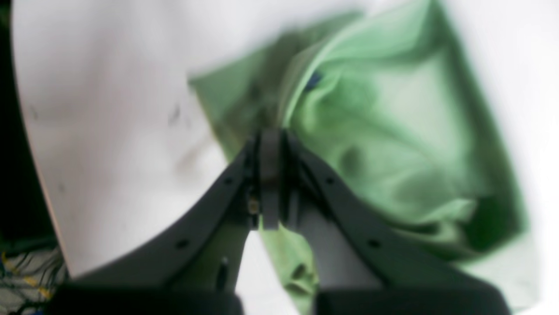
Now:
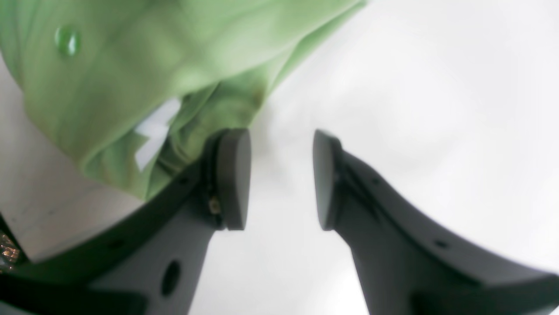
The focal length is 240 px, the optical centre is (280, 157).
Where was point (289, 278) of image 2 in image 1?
out of view
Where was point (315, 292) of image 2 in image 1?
out of view
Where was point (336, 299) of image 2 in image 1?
out of view
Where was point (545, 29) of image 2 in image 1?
out of view
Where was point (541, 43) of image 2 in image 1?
out of view
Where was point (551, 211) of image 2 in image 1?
out of view
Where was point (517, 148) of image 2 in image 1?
out of view
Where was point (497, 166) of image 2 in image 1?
out of view
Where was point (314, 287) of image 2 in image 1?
out of view
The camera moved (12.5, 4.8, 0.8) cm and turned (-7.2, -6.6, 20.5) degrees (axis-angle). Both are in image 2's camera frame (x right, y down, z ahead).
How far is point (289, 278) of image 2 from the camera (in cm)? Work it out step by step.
Match in image 1: out of view, so can't triangulate
Depth ≈ 16.6 cm
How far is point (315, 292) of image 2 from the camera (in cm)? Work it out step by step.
Match in image 1: out of view, so can't triangulate
Depth ≈ 16.7 cm
